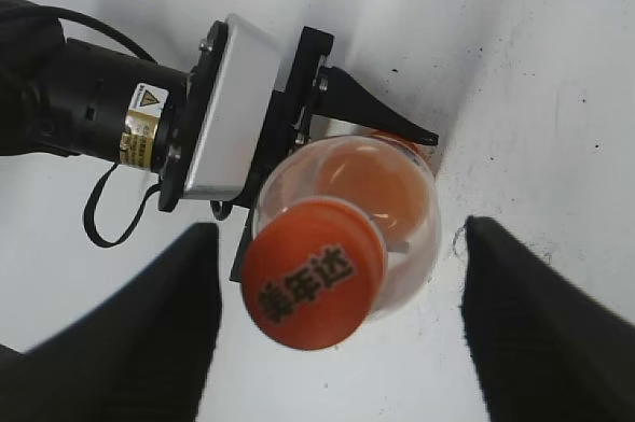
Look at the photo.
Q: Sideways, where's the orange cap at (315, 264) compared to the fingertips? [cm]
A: Left: 0.6 cm.
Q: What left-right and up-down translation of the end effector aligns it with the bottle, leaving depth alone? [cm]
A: Right: 0.0 cm and up: 0.7 cm.
